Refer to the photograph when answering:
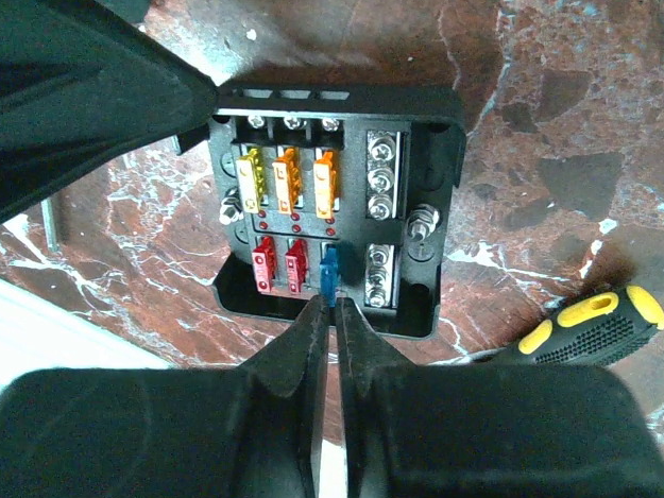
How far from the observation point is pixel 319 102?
12.1cm

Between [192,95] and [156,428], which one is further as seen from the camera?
[192,95]

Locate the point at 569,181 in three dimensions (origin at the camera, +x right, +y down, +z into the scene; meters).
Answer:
(0.082, -0.023, 0.141)

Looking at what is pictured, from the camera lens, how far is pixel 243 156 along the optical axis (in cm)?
13.0

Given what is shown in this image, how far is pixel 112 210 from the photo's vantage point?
198mm

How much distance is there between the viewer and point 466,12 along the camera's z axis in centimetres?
12.0

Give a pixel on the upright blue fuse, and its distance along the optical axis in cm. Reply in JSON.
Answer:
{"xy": [330, 272], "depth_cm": 14.7}

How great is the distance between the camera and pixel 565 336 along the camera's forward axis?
0.513ft

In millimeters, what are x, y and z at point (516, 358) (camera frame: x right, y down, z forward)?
(78, 46, 175)

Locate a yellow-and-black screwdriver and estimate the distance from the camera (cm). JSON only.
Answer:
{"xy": [588, 318], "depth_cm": 15.1}

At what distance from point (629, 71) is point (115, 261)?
23.1cm

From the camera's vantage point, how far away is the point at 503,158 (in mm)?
142

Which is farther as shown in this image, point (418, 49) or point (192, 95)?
point (418, 49)

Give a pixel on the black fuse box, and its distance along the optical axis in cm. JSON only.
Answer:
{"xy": [439, 110], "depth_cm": 11.0}

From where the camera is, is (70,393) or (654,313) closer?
(70,393)

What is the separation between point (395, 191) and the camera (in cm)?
13.1

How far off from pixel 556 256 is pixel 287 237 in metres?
0.103

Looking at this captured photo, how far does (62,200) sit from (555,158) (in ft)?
0.706

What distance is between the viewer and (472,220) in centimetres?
15.8

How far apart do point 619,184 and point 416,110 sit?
0.080 m
